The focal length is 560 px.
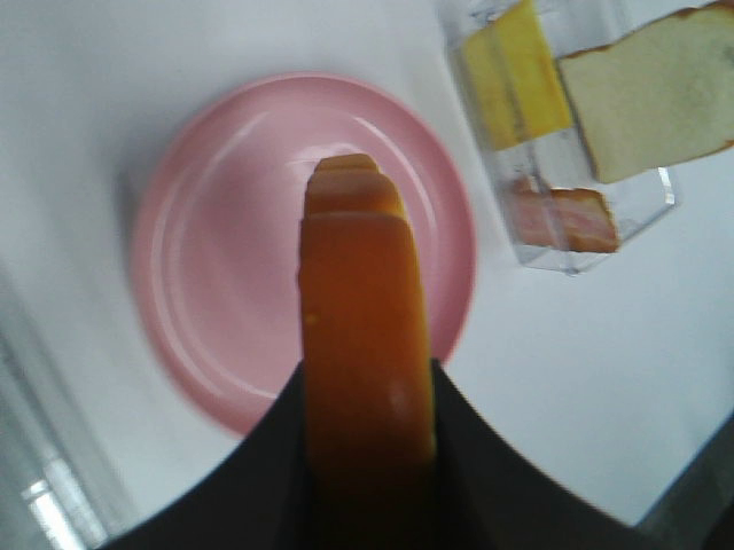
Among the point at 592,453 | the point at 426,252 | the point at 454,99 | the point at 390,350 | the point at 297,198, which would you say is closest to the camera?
the point at 390,350

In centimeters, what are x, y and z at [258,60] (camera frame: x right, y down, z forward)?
(-6.2, -11.1, 33.2)

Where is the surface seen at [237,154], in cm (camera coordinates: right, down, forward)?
(-7.0, -5.3, 31.5)

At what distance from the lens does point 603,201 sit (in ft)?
1.084

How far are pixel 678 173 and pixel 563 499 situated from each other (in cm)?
53.7

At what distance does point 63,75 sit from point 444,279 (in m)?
0.245

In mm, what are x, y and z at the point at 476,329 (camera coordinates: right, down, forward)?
(80, 57, 404)

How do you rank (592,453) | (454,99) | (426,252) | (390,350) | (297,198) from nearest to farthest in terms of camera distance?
(390,350)
(297,198)
(426,252)
(454,99)
(592,453)

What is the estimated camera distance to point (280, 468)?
0.253 feet

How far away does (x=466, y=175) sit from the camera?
404 millimetres

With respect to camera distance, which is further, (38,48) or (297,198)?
(297,198)

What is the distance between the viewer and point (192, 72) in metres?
0.313

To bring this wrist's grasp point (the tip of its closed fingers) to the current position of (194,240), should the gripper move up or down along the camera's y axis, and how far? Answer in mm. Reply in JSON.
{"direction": "up", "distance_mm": 37}

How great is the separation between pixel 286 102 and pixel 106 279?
0.135 m

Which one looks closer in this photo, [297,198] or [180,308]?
[180,308]

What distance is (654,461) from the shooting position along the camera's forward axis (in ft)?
1.619

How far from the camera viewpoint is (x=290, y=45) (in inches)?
13.48

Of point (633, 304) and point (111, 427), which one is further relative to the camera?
point (633, 304)

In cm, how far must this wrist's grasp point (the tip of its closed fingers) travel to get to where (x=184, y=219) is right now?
20.6

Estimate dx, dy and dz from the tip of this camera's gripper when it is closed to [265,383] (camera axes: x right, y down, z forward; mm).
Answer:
(-56, 43, 199)

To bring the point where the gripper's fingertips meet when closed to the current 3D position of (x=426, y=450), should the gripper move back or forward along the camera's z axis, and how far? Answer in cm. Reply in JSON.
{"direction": "back", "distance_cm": 4.0}

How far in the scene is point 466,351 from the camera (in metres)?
0.399

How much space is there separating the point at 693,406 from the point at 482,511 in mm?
553

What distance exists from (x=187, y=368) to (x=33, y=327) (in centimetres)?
7.3

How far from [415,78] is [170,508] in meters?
0.354

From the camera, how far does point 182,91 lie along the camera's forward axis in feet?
1.019

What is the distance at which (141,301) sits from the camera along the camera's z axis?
0.272m
